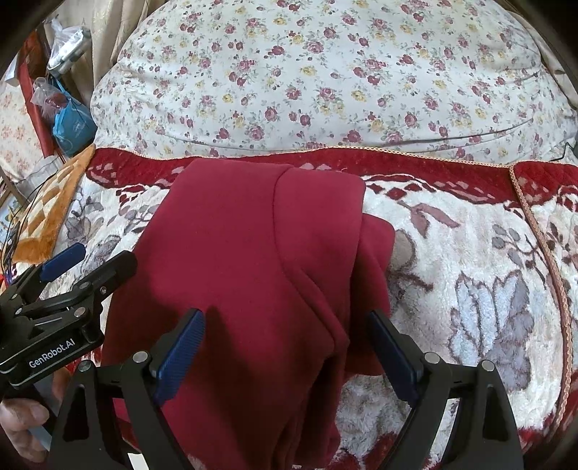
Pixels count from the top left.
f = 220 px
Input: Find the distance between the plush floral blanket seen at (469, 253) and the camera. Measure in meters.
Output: 0.174 m
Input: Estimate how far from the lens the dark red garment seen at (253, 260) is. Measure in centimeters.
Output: 13.1 cm
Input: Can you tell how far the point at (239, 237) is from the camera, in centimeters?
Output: 14.3 cm
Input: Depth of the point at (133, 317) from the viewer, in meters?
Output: 0.120 m
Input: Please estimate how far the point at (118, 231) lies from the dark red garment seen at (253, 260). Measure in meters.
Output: 0.296 m
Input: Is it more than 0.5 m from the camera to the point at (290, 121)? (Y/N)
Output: N
